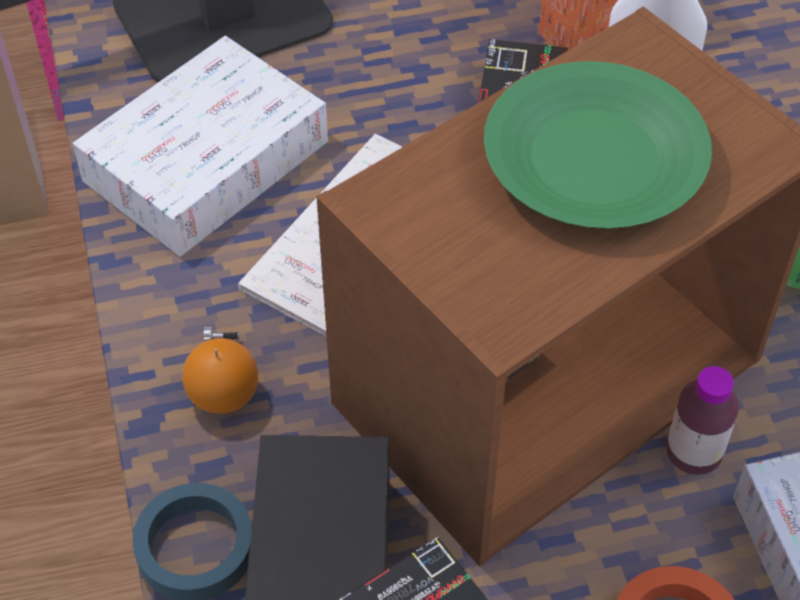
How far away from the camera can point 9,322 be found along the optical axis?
2.484 metres

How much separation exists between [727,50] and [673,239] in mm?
614

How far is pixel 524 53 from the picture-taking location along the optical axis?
1.579 m

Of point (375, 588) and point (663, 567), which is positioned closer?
point (375, 588)

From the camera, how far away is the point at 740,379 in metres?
1.368

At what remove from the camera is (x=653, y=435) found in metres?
1.324

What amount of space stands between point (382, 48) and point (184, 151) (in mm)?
296

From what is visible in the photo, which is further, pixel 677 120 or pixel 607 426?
pixel 607 426

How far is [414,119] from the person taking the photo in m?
1.573

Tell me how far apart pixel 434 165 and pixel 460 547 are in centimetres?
34.5

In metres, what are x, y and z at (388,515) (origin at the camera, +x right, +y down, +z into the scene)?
(-0.010, 0.189, 1.270)

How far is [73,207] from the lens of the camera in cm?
264.0

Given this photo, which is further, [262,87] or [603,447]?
[262,87]

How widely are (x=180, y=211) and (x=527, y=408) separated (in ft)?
1.274

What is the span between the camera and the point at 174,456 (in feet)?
4.327

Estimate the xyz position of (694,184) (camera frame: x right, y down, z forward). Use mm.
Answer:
(223, -87, 1100)

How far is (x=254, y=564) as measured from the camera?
1166mm

